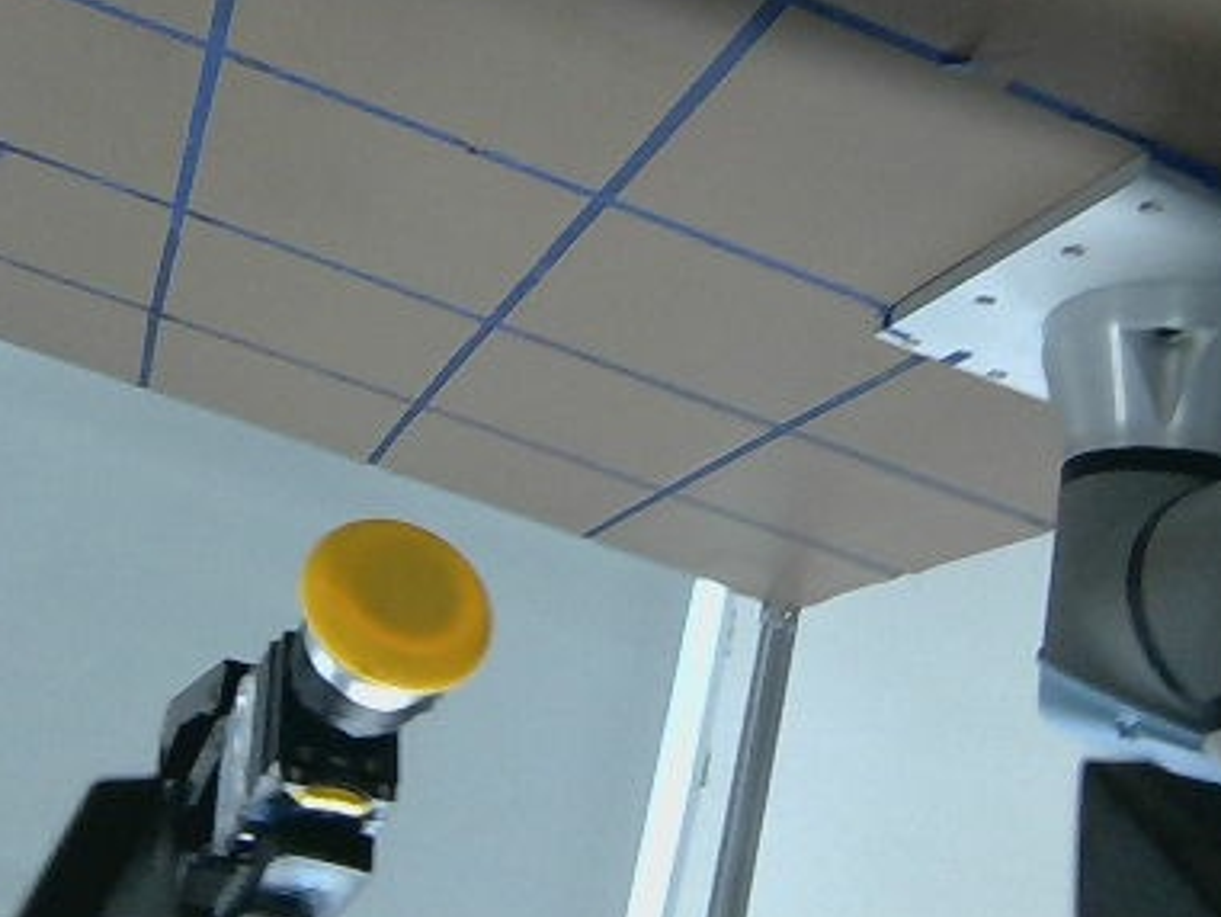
The cap is approximately 0.043 meters in width.
